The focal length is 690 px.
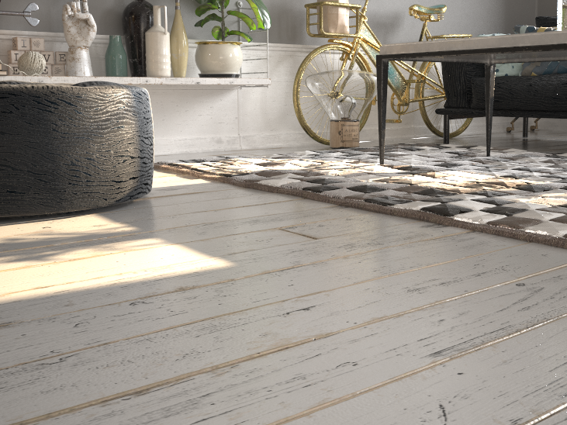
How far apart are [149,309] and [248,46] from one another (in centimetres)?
285

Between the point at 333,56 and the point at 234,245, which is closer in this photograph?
the point at 234,245

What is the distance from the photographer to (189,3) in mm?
3569

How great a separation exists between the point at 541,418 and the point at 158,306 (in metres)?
0.59

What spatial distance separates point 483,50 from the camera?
89.5 inches

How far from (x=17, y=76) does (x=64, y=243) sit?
1599mm

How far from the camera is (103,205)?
1.86 m

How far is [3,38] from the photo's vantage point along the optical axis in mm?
3064

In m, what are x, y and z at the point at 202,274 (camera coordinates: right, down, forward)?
(-0.14, 0.11, 1.24)

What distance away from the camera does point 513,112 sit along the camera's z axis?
3664 millimetres

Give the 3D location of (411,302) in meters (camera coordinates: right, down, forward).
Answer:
(0.20, 0.14, 1.06)

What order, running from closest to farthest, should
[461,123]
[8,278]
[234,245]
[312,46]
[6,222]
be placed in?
[8,278] < [234,245] < [6,222] < [312,46] < [461,123]

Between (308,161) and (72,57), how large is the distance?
3.80 feet

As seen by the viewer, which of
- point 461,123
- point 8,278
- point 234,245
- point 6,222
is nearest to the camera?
point 8,278

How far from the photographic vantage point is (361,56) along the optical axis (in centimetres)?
407

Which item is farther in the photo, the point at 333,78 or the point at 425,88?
the point at 425,88

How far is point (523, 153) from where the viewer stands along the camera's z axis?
10.4ft

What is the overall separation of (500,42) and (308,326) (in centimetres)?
161

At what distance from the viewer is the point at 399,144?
12.5 ft

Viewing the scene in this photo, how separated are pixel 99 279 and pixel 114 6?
2.45 meters

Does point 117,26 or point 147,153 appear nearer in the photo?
point 147,153

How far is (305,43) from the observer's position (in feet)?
13.2

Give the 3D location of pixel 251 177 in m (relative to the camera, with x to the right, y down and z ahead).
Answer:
(-0.11, -0.13, 2.47)
